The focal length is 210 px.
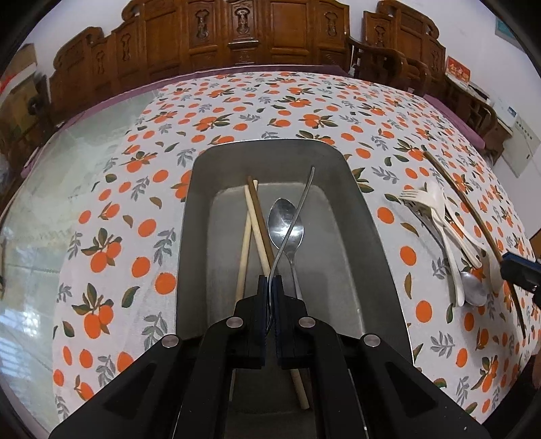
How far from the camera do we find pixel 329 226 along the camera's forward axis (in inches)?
7.22

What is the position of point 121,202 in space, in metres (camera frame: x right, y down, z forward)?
(-0.177, -0.033, 0.202)

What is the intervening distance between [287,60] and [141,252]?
3.881 ft

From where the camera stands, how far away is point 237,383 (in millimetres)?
115

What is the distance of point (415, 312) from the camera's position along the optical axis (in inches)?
5.48

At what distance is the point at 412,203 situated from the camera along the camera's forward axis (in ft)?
0.667

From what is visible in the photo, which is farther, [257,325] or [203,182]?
[203,182]

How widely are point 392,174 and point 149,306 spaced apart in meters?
0.304

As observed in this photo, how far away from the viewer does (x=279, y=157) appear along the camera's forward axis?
18.2 centimetres

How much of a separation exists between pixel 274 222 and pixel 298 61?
45.47 inches

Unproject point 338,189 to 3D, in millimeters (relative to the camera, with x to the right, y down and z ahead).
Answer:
(61, -36, 176)

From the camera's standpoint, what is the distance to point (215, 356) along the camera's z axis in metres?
0.060

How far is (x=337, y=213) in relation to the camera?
0.184m

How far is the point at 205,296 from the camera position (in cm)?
14.6

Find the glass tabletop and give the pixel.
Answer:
(41,236)

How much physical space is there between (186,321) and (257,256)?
3.10 inches

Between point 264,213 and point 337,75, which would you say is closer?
point 264,213

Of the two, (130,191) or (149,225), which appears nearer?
(149,225)
